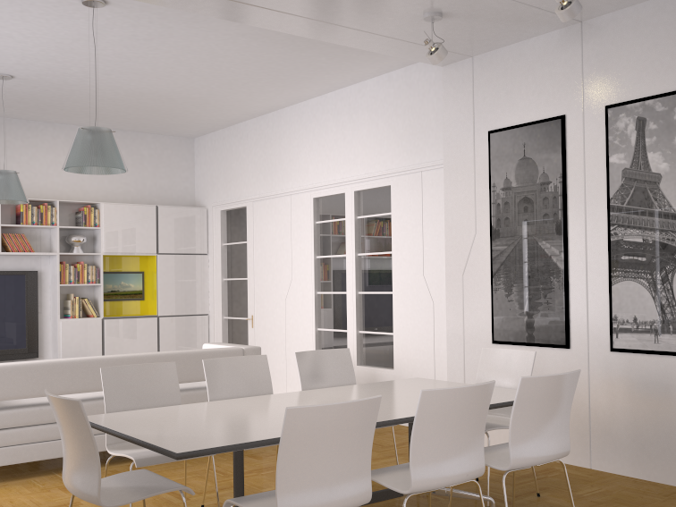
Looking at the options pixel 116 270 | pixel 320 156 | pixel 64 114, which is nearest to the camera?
pixel 320 156

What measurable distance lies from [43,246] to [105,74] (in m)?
3.00

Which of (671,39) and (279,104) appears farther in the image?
(279,104)

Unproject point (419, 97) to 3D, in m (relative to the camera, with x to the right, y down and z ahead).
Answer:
(0.78, -1.49, 7.58)

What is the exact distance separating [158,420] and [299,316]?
520 centimetres

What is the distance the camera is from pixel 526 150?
20.6 ft

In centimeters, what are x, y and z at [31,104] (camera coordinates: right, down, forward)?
(-349, -170, 919)

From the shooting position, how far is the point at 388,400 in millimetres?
4550

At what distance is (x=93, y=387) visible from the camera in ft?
20.2

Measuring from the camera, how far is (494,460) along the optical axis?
4.08m

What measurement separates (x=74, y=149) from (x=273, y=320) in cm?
437

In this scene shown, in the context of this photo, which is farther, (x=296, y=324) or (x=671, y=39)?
(x=296, y=324)

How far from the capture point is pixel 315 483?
10.4 feet

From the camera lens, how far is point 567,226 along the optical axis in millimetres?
5967

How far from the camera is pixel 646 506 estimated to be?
4781 millimetres

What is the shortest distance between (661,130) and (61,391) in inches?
186

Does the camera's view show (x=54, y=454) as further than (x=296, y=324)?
No

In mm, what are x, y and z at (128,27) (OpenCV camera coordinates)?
(-1695, -1829, 6512)

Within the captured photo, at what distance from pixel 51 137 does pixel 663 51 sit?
7610 mm

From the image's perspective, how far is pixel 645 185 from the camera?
17.8 ft

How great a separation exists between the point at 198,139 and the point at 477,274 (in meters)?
5.86

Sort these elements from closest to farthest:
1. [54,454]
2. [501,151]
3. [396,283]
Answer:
1. [54,454]
2. [501,151]
3. [396,283]

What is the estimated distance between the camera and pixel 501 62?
21.4ft
